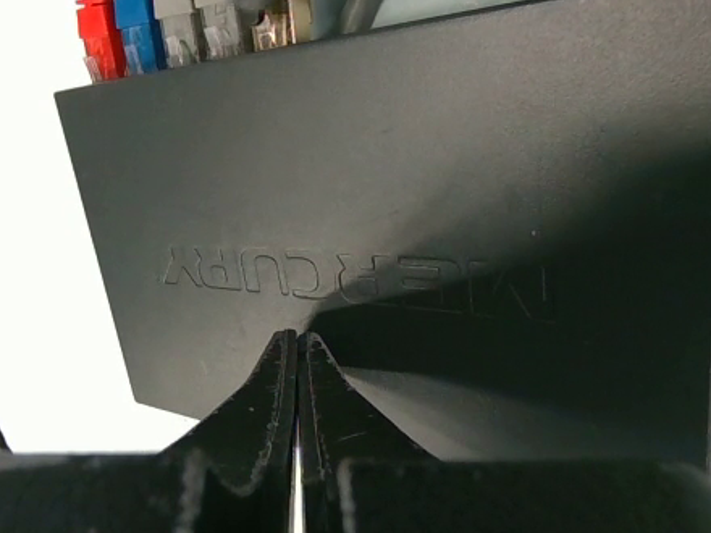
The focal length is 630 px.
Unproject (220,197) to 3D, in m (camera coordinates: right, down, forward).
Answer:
(-0.033, -0.017, 0.153)

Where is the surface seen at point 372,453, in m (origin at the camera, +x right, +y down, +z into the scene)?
(0.002, 0.024, 0.080)

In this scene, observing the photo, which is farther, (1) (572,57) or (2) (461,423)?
(2) (461,423)

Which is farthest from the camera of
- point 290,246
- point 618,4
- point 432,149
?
point 290,246

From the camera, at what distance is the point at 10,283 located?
253 mm

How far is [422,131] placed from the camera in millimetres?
121

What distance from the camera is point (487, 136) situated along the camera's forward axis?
11.5 centimetres

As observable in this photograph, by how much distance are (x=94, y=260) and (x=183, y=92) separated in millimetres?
102

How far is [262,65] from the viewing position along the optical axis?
13.4 cm

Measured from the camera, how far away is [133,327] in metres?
0.187

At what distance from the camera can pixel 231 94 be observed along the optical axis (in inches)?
5.55

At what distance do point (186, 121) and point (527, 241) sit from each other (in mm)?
85

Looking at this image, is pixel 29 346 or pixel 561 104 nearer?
pixel 561 104

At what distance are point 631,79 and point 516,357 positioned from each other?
0.175 feet

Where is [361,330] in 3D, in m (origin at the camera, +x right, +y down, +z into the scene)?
(0.001, 0.014, 0.142)

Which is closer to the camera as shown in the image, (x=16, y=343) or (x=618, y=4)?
(x=618, y=4)

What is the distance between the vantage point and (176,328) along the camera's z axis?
0.177 meters

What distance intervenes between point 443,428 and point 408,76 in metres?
0.074

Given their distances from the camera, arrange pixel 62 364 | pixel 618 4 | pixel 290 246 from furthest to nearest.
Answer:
pixel 62 364 → pixel 290 246 → pixel 618 4

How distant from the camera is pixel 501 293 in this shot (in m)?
0.122

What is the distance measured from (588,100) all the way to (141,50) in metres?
0.110

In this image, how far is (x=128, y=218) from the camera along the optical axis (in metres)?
0.173
